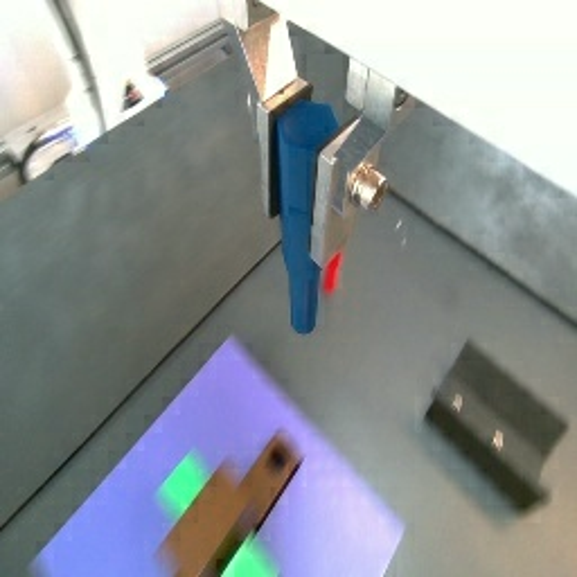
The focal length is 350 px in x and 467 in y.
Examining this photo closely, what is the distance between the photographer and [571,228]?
47.8 centimetres

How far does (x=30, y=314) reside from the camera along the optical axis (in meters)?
0.37

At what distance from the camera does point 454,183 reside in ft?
1.81

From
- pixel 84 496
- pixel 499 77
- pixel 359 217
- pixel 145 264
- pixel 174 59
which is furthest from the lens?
pixel 174 59

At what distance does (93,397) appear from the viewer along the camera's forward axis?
402 mm

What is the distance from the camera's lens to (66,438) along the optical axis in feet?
1.27

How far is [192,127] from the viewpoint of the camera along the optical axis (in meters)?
0.46

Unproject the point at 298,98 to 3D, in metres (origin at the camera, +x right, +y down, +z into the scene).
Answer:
(0.007, -0.056, 0.137)

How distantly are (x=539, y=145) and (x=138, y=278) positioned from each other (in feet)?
1.40

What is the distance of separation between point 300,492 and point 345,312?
0.21m

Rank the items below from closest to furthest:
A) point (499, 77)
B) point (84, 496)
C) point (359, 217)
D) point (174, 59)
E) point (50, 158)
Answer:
1. point (499, 77)
2. point (84, 496)
3. point (359, 217)
4. point (50, 158)
5. point (174, 59)

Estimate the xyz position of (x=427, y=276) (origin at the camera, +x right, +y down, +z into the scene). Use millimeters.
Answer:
(217, -17, 525)

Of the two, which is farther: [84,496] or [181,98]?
[181,98]

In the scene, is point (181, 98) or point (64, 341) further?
point (181, 98)

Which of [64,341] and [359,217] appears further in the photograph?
[359,217]

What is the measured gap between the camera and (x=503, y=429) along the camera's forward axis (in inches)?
16.14

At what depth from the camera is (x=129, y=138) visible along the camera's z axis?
16.47 inches

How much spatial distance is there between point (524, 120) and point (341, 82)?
0.57 m

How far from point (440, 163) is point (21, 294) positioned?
578 millimetres

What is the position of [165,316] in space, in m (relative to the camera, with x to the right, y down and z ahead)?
(-0.147, 0.024, 0.447)

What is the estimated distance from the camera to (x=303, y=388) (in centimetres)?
43.8

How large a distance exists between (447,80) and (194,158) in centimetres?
43.6

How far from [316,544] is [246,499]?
0.321ft
